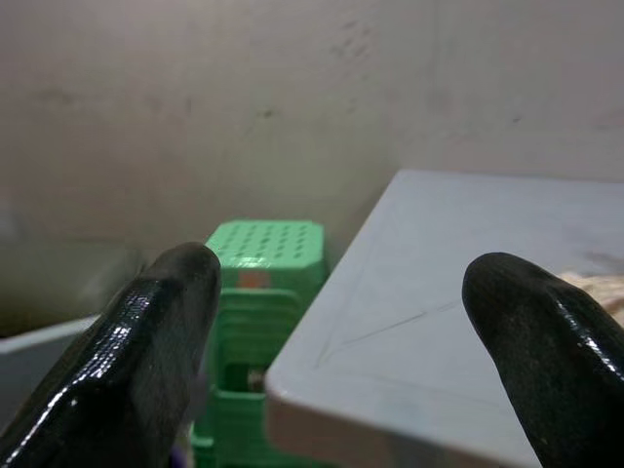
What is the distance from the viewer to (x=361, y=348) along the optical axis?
0.286m

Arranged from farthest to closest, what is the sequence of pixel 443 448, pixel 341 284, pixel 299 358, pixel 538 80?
pixel 538 80 > pixel 341 284 > pixel 299 358 > pixel 443 448

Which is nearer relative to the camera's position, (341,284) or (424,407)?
(424,407)

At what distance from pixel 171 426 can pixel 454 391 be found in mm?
214

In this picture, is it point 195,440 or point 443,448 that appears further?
point 195,440

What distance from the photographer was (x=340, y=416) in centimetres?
23.1

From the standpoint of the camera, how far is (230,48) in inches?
36.11

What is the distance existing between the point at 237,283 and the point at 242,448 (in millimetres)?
374

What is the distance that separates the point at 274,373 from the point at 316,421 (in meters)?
0.042

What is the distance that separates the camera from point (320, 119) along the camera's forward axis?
0.923m

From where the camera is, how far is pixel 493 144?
2.835 feet

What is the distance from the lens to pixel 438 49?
0.837 metres

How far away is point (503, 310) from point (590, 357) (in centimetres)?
2.3

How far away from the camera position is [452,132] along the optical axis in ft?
2.863

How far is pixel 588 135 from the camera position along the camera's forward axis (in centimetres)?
83.0

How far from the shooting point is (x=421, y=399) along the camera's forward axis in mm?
239

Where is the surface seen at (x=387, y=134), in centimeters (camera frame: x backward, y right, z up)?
(-90.0, 16.5, 22.7)

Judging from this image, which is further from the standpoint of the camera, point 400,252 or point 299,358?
point 400,252

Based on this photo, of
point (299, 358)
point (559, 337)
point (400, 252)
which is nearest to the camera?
point (559, 337)

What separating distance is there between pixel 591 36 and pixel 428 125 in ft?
1.154

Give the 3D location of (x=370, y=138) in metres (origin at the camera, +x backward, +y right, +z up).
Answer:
(-0.911, 0.127, 0.218)

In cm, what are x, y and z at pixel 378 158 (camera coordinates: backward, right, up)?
(-92.0, 14.8, 17.5)

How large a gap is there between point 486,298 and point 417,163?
0.854 m
